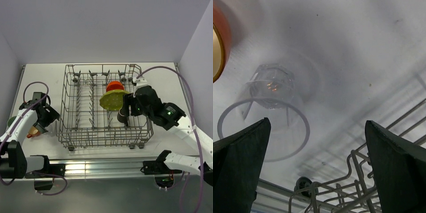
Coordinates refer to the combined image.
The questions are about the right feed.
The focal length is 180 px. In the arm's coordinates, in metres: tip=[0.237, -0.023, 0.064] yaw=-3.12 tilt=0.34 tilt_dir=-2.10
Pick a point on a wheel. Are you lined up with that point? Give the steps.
Wheel: pixel (300, 185)
Going straight down, the gripper lands at: (309, 87)
Gap right in the picture ≈ -0.021 m
Gap up in the picture ≈ -0.149 m
Picture right, in the arm's axes = (cos(yaw), sin(yaw)) = (cos(-3.12), sin(-3.12)) = (-1.000, -0.022)
Picture up, in the arm's axes = (-sin(yaw), cos(yaw)) = (0.022, -1.000)
Move = gap right × picture right + gap up × picture up = -0.021 × (-1.000, -0.022) + (-0.149) × (0.022, -1.000) = (0.018, 0.149) m
Target = tip + move = (0.237, -0.023) + (0.018, 0.149) = (0.255, 0.126) m
Distance to move = √(0.018² + 0.149²) = 0.150 m
Lined up (within 0.02 m)? 0.150 ≥ 0.02, so no
